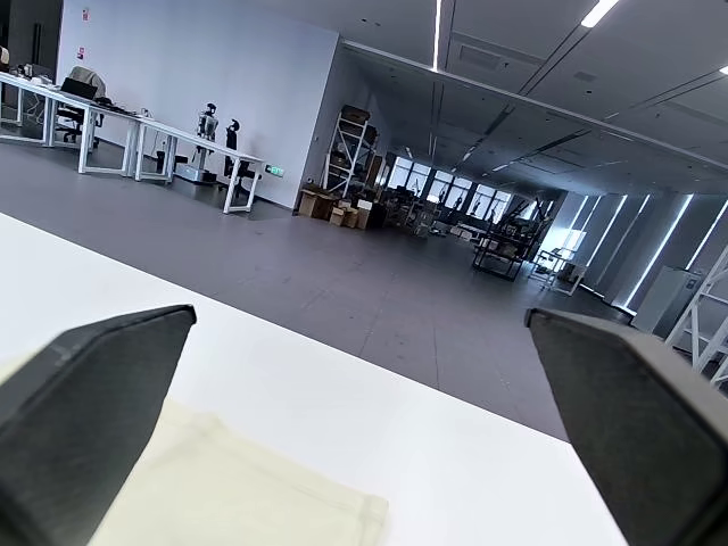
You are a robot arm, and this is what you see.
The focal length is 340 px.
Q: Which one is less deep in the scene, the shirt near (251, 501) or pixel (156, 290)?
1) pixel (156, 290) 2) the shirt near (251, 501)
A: 2)
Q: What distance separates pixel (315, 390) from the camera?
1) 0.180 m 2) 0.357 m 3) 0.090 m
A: 2)
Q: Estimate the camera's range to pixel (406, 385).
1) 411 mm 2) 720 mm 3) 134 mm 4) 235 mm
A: 1)
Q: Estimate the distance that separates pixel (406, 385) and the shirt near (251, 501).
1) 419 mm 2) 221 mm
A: 2)
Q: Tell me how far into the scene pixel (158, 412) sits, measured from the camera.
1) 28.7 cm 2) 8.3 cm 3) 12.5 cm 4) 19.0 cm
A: 2)
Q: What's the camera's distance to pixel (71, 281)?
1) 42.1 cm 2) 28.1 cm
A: 1)
